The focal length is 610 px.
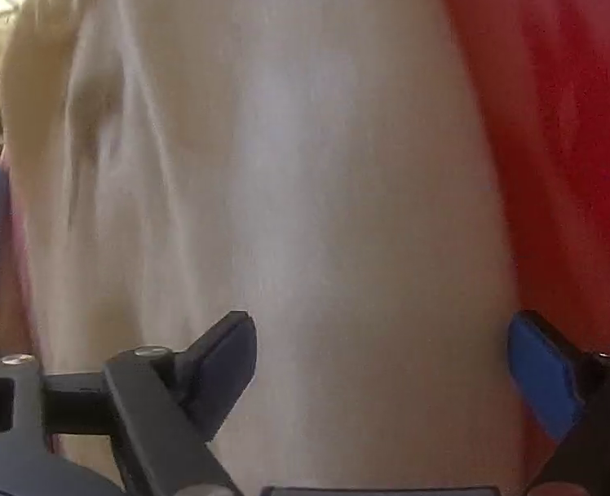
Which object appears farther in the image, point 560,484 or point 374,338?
point 374,338

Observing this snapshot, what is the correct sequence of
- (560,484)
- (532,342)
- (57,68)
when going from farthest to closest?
(57,68) → (532,342) → (560,484)

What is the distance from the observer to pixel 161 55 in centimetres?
22.4

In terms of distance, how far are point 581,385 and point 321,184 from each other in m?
0.087

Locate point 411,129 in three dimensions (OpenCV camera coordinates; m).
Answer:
(0.026, -0.029, 0.144)

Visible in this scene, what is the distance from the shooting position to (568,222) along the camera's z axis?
143mm

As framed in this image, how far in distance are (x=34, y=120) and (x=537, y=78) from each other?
0.387 m

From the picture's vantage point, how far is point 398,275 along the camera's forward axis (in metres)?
0.141

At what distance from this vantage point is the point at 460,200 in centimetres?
13.9

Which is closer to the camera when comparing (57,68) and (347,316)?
(347,316)

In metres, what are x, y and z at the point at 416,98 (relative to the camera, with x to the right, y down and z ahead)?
(0.027, -0.037, 0.145)

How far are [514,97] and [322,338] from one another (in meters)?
0.080

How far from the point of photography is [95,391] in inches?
3.56

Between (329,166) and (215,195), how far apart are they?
0.059 meters

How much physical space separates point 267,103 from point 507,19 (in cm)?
7.5

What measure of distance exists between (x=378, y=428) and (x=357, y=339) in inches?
0.86

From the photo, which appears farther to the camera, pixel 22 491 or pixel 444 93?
pixel 444 93

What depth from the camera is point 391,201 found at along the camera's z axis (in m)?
0.143

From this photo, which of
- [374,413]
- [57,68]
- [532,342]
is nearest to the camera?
[532,342]

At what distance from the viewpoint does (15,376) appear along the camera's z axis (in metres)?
0.088

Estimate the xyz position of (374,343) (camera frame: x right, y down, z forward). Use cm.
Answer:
(1.6, 2.2, 14.1)

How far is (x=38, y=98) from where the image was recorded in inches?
16.47

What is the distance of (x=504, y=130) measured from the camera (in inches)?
5.84
